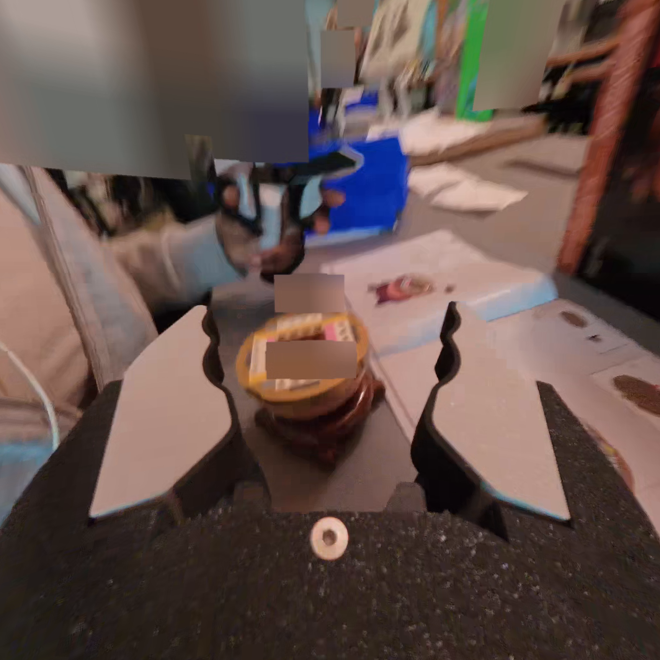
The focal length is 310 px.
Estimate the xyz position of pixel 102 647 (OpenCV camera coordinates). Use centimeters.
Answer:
(-2.9, 4.0, 4.0)

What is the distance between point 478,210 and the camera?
1.496 feet

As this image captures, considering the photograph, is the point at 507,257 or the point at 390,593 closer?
the point at 390,593

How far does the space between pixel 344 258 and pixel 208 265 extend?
0.577 ft

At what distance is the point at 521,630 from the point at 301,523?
33 millimetres

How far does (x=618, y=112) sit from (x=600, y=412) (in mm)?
209

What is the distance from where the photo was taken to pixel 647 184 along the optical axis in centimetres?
20.8

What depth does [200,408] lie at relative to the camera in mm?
77

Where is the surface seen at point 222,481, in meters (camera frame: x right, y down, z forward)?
(-0.025, 0.035, 0.072)

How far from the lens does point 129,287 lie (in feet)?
0.94

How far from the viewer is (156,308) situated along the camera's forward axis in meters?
0.41

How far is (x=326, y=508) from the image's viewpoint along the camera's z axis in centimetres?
17.7

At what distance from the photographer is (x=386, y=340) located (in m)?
0.27

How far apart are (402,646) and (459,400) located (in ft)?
0.17

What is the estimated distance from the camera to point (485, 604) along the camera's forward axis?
43 millimetres

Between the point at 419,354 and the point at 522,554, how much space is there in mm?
207

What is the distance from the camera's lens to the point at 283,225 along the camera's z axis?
277mm

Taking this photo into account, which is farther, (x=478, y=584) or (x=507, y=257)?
(x=507, y=257)

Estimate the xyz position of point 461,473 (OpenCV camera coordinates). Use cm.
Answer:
(2.7, 2.9, 6.3)

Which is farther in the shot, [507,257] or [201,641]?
[507,257]

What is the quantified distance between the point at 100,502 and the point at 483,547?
0.07 meters
